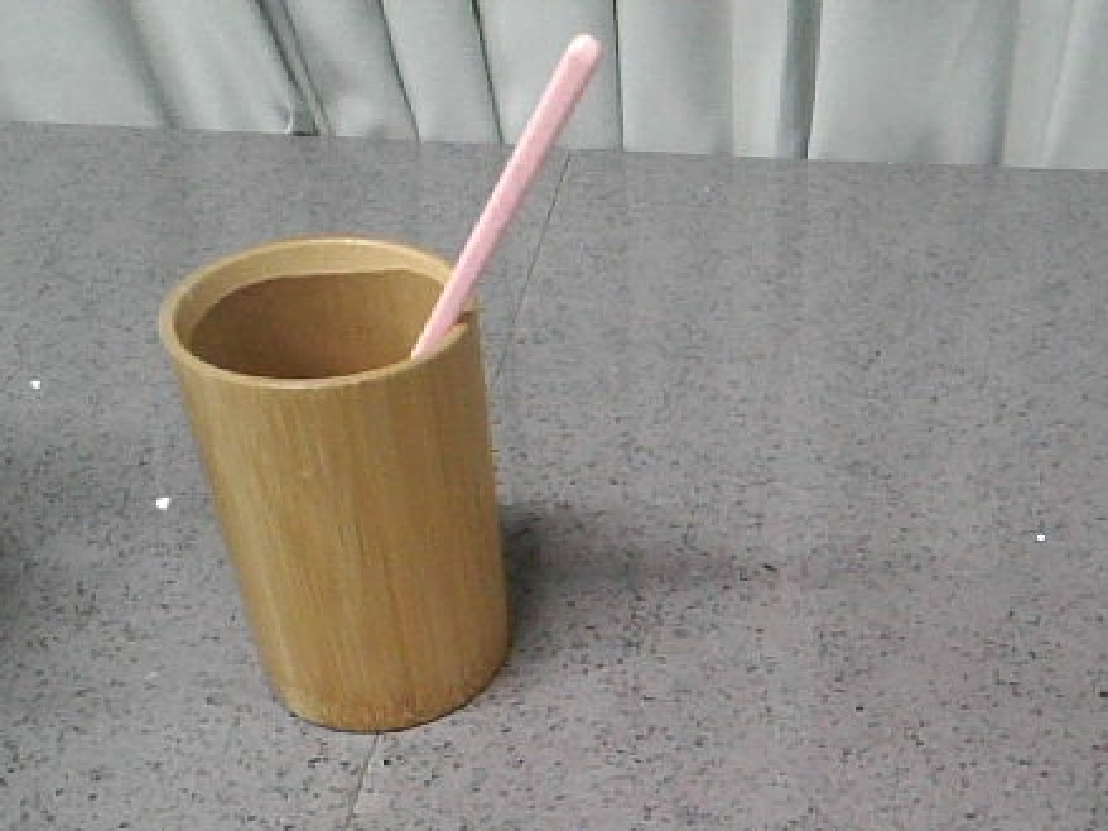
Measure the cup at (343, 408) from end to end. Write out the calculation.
Actual size: about 15.1 cm
Endpoints: (292, 241), (439, 716)
Size in pixels = sqrt((439 - 292)^2 + (716 - 241)^2) = 497 px
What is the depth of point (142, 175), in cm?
68.9
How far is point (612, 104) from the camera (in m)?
0.721
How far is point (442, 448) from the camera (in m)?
0.343
